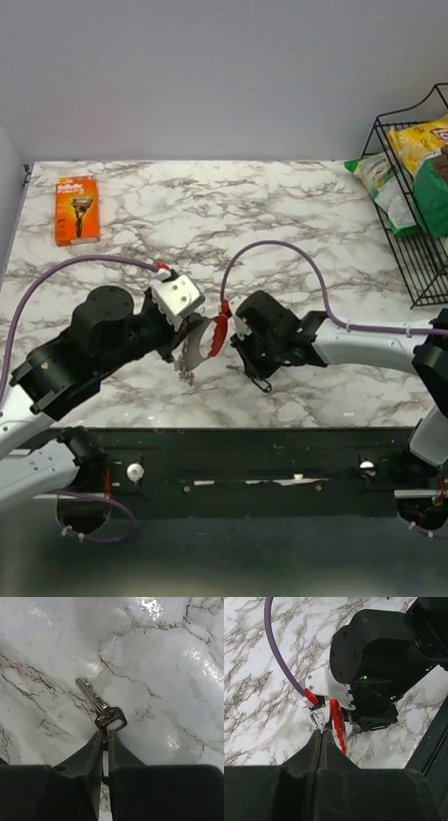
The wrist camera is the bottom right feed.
depth to pixel [410, 627] ... 17.8 cm.
range to pixel [227, 789] ... 3.1 cm.
which farther the red tag at [338, 725] or pixel [329, 643] ... Pixel [329, 643].
pixel [434, 732] behind pixel [389, 649] (depth) ... 21.3 cm.
measured depth of pixel [367, 737] ... 38.4 cm.
depth to pixel [406, 631] ... 17.0 cm.
